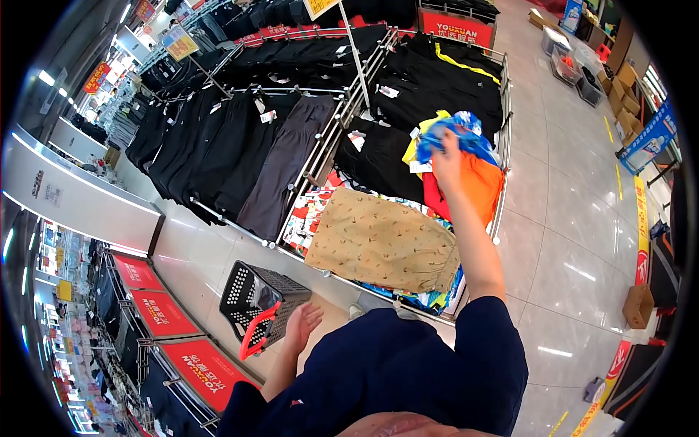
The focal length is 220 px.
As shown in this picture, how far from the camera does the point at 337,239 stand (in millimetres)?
746

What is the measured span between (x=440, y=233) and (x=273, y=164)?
2.376ft

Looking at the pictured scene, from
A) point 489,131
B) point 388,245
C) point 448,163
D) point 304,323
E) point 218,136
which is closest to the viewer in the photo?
point 448,163

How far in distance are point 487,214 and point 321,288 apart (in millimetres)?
1187

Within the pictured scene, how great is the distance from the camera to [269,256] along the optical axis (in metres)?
1.624

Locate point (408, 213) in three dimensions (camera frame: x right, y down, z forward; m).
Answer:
(0.201, -0.018, 0.710)

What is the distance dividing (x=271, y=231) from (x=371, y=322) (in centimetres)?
50.2

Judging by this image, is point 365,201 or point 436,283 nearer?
point 436,283

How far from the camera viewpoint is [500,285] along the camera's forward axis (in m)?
0.350

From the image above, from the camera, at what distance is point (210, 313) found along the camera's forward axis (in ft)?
5.287

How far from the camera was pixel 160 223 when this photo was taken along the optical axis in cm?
196.6

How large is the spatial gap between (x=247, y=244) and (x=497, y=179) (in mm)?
1748

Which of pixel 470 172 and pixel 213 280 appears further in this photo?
pixel 213 280

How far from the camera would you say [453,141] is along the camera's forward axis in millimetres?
430

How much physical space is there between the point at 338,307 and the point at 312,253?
798 mm

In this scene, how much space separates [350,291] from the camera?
1.505 m

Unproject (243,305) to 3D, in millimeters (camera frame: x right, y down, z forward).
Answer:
(-686, 571, 1296)

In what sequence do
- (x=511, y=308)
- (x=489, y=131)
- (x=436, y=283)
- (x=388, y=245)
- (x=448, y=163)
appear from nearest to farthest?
1. (x=448, y=163)
2. (x=436, y=283)
3. (x=388, y=245)
4. (x=489, y=131)
5. (x=511, y=308)

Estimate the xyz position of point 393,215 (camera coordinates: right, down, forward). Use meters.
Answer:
(0.151, -0.012, 0.712)

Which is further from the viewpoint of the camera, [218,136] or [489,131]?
[218,136]

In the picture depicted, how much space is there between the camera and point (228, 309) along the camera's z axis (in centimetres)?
116.1

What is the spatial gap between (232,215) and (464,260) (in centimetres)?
89.4

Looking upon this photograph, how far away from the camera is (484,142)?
522 mm
